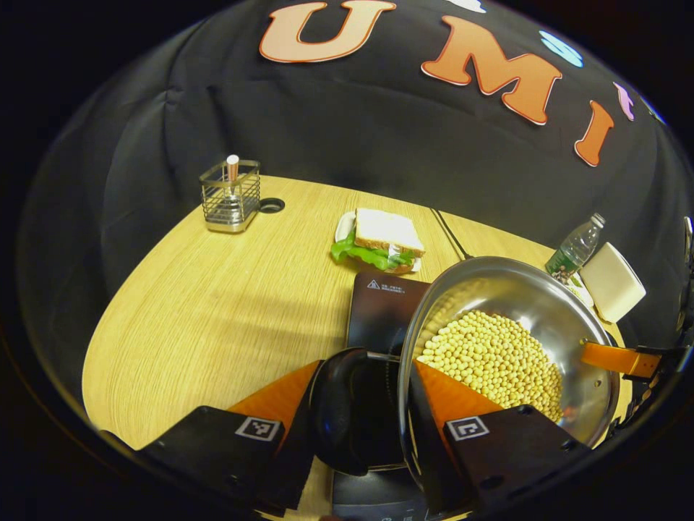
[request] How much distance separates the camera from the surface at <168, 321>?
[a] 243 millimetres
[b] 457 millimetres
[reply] a
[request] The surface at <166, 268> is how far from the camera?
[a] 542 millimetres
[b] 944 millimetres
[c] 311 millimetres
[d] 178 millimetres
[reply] c
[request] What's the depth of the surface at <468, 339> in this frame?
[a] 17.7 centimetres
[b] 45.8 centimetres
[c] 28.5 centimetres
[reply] a
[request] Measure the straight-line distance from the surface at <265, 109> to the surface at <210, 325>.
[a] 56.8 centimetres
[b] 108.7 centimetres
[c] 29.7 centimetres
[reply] a
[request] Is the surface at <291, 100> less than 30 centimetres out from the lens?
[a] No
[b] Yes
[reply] a
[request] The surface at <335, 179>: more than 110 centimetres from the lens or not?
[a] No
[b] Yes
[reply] a
